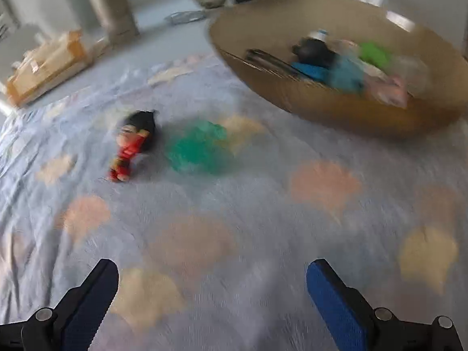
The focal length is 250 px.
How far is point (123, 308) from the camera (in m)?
0.138
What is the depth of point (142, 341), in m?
0.125
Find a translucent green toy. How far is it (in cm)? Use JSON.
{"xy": [201, 150], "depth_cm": 18.2}
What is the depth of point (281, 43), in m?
0.251
